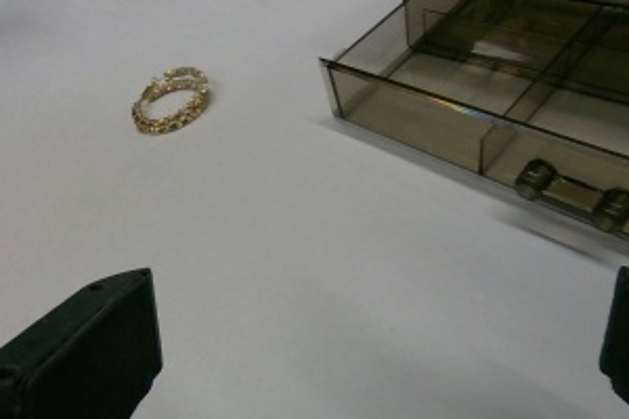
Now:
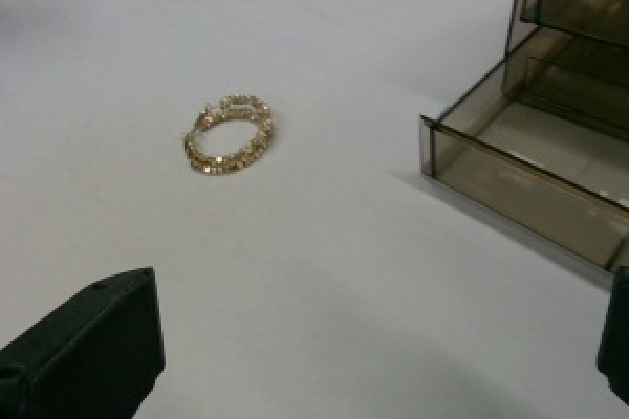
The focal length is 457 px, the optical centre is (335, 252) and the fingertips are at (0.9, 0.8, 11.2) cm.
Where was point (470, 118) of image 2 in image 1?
[373, 63]
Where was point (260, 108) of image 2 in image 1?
[199, 76]
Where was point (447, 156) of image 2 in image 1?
[355, 99]
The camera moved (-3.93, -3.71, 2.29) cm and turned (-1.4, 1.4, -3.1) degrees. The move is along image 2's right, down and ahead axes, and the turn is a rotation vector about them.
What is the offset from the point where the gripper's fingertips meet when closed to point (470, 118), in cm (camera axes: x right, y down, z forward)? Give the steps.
Match in image 1: (373, 63)
Lens distortion: small
Corrected for the turn = (373, 63) rotated by (1.4, -1.4, 3.1) degrees = (373, 52)
Disparity in x = 373 - 470 = -97 px
Pixels from centre = 373 - 335 = 38 px
Depth = (focal length * move right - pixels from centre * move ahead) / disparity = (457 * (-3.93) - 38 * 2.29) / (-97) = (-1796.01 - 87.02) / (-97) = -1883.03 / (-97) = 19.4 cm
Right of the camera = (x - centre x) * depth / focal length = (470 - 335) * 19.4 / 457 = 5.7 cm
Down from the camera = (y - centre y) * depth / focal length = (118 - 252) * 19.4 / 457 = -5.7 cm
From the fingertips = (right, down, depth) - fingertips = (5.7, -5.7, 19.4) - (0.9, 0.8, 11.2) = (4.8, -6.5, 8.2) cm
Between the fingers? no
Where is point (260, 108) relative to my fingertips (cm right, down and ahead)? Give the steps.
Match in image 1: (199, 76)
Lens distortion: small
Corrected for the turn = (199, 76) rotated by (1.4, -1.4, 3.1) degrees = (196, 54)
Disparity in x = 196 - 260 = -64 px
Pixels from centre = 196 - 335 = -139 px
Depth = (focal length * move right - pixels from centre * move ahead) / disparity = (457 * (-3.93) - (-139) * 2.29) / (-64) = (-1796.01 - (-318.31)) / (-64) = -1477.7 / (-64) = 23.1 cm
Right of the camera = (x - centre x) * depth / focal length = (260 - 335) * 23.1 / 457 = -3.8 cm
Down from the camera = (y - centre y) * depth / focal length = (108 - 252) * 23.1 / 457 = -7.3 cm
From the fingertips = (right, down, depth) - fingertips = (-3.8, -7.3, 23.1) - (0.9, 0.8, 11.2) = (-4.7, -8.1, 11.9) cm
Between the fingers? no
